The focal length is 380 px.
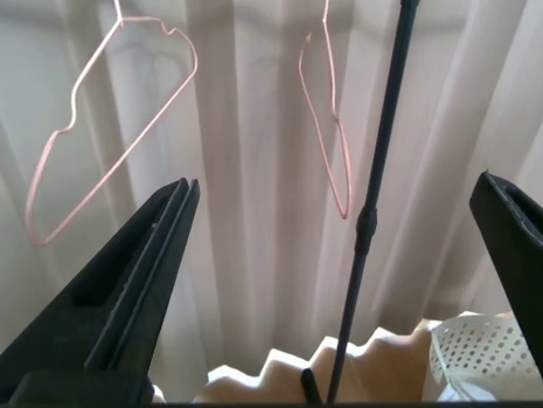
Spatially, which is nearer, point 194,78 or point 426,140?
point 194,78

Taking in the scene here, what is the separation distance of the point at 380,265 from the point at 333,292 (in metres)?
0.18

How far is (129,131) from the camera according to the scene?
0.67m

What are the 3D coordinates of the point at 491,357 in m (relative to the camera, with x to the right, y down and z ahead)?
(0.696, 0.486, 1.151)

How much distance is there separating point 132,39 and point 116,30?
0.120 feet

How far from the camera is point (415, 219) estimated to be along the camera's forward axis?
102.0 centimetres

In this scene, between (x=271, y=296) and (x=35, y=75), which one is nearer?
(x=35, y=75)

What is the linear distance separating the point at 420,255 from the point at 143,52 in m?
0.91

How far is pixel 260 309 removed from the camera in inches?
43.31

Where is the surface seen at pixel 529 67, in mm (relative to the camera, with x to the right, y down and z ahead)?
(562, -298, 785)

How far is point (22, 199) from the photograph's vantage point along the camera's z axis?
2.589ft

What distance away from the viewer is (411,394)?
4.034ft

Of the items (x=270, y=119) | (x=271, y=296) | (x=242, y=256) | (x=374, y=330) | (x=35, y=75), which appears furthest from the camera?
(x=374, y=330)

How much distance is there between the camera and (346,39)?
694 millimetres

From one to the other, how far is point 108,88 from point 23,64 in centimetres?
14.1

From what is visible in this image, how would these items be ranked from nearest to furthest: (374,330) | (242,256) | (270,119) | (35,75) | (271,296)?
1. (35,75)
2. (270,119)
3. (242,256)
4. (271,296)
5. (374,330)

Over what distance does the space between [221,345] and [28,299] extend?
525mm

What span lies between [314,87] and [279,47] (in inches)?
4.07

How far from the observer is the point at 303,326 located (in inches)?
46.67

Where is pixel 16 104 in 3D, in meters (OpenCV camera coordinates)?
(-0.420, -0.165, 0.679)

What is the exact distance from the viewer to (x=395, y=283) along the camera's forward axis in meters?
1.18

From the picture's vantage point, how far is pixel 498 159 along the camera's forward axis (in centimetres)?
93.4

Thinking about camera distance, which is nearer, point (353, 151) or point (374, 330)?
point (353, 151)
